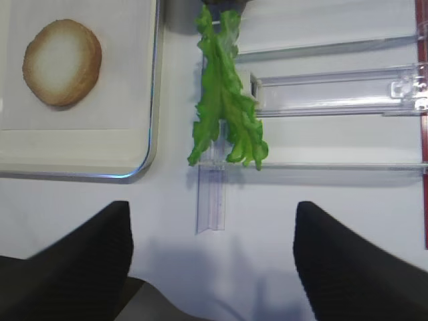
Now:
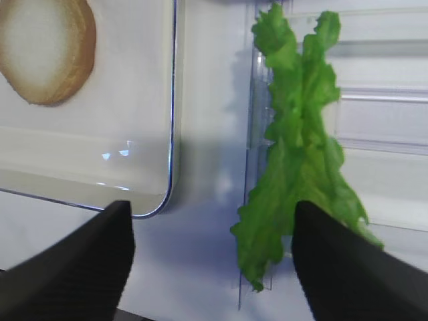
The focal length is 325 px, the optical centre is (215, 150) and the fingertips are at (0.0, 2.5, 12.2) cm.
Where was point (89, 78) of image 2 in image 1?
[93, 88]
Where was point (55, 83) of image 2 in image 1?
[69, 88]
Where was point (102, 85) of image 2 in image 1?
[103, 91]
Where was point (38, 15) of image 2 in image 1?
[62, 44]
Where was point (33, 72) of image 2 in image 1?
[54, 82]
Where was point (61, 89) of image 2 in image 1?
[72, 93]
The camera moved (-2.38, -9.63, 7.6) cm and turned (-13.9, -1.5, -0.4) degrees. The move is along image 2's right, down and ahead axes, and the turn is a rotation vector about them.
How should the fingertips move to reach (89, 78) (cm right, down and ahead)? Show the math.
In image 1: (93, 88)
Lens distortion: small
Without the rotation = (93, 88) rotated by (13.9, 1.5, 0.4) degrees = (94, 1)
Parallax in y = 1 - 78 = -77 px
Pixels from centre = 1 - 150 = -149 px
Depth = (focal length * move down - pixels from centre * move ahead) / parallax = (325 * (-9.63) - (-149) * 7.6) / (-77) = (-3129.75 - (-1132.4)) / (-77) = -1997.35 / (-77) = 25.9 cm
Right of the camera = (x - centre x) * depth / focal length = (89 - 215) * 25.9 / 325 = -10.0 cm
Down from the camera = (y - centre y) * depth / focal length = (78 - 150) * 25.9 / 325 = -5.7 cm
From the fingertips = (right, down, depth) - fingertips = (-10.0, -5.7, 25.9) - (0.0, 2.5, 12.2) = (-10.0, -8.2, 13.7) cm
Between the fingers? no
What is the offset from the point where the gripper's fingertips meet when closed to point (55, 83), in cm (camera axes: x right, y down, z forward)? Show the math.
In image 1: (69, 88)
Lens distortion: small
Without the rotation = (69, 88) rotated by (13.9, 1.5, 0.4) degrees = (69, 1)
Parallax in y = 1 - 83 = -82 px
Pixels from centre = 1 - 150 = -149 px
Depth = (focal length * move down - pixels from centre * move ahead) / parallax = (325 * (-9.63) - (-149) * 7.6) / (-82) = (-3129.75 - (-1132.4)) / (-82) = -1997.35 / (-82) = 24.4 cm
Right of the camera = (x - centre x) * depth / focal length = (55 - 215) * 24.4 / 325 = -12.0 cm
Down from the camera = (y - centre y) * depth / focal length = (83 - 150) * 24.4 / 325 = -5.0 cm
From the fingertips = (right, down, depth) - fingertips = (-12.0, -5.0, 24.4) - (0.0, 2.5, 12.2) = (-12.0, -7.5, 12.2) cm
Between the fingers? no
